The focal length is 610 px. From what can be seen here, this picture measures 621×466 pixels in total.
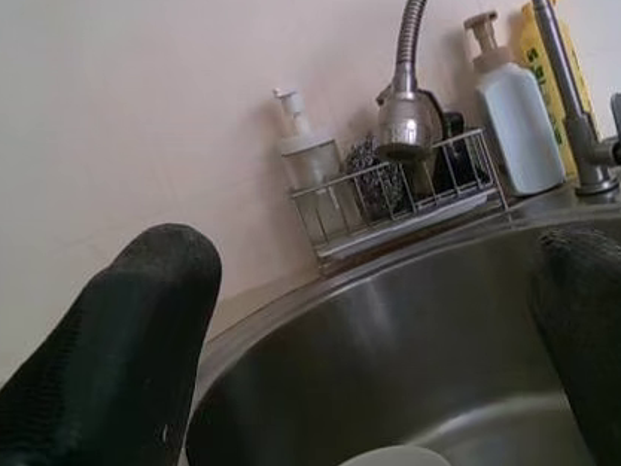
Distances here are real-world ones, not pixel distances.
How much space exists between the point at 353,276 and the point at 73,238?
0.977ft

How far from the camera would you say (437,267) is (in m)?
0.562

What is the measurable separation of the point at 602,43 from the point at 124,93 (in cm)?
52.4

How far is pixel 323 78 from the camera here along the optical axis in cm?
63.7

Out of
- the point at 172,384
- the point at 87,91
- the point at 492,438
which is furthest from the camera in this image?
the point at 87,91

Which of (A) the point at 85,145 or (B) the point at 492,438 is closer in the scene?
(B) the point at 492,438

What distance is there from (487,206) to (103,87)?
1.342 feet

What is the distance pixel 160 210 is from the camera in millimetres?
646

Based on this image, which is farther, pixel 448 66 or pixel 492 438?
pixel 448 66

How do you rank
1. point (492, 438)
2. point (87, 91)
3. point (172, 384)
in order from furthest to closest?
point (87, 91)
point (492, 438)
point (172, 384)

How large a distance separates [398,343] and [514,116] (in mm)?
250

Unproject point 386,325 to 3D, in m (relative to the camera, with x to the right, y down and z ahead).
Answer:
(0.069, 0.083, 0.558)

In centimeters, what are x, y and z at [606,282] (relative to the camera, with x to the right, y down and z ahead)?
(3.8, 0.6, 7.7)

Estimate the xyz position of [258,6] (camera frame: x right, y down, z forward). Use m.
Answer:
(-0.055, -0.238, 0.624)

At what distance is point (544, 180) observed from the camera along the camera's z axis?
0.597m

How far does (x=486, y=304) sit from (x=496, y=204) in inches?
4.05

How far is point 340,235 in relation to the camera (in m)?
0.603

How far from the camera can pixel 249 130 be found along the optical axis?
0.640 m

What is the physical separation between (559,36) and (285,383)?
1.268ft

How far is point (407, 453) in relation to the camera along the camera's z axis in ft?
1.618

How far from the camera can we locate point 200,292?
0.307 ft

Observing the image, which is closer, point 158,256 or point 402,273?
point 158,256

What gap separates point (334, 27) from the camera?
0.631m
